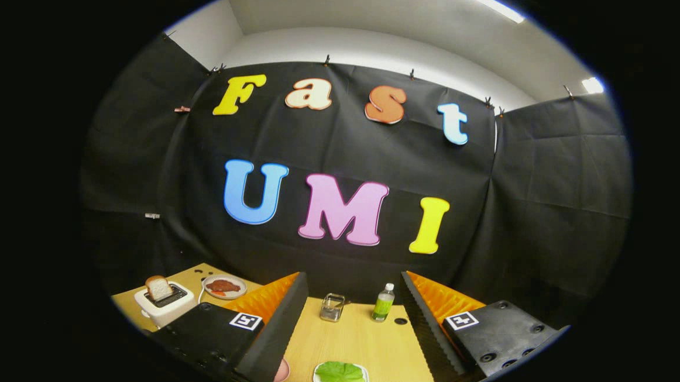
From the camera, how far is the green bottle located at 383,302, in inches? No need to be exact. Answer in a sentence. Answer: The z-distance from the camera to the green bottle located at 383,302 is 22 in.
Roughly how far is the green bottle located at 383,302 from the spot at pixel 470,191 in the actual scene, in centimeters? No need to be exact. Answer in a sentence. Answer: The distance from the green bottle located at 383,302 to the spot at pixel 470,191 is 72 cm.
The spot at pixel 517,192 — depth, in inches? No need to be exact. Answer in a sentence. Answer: The z-distance from the camera to the spot at pixel 517,192 is 25 in.
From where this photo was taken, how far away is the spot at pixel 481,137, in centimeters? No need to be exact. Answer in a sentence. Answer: Relative to the camera, the spot at pixel 481,137 sits at a depth of 84 cm.
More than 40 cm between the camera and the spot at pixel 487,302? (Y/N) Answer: Y
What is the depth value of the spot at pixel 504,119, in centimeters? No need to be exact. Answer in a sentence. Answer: The camera is separated from the spot at pixel 504,119 by 80 cm.
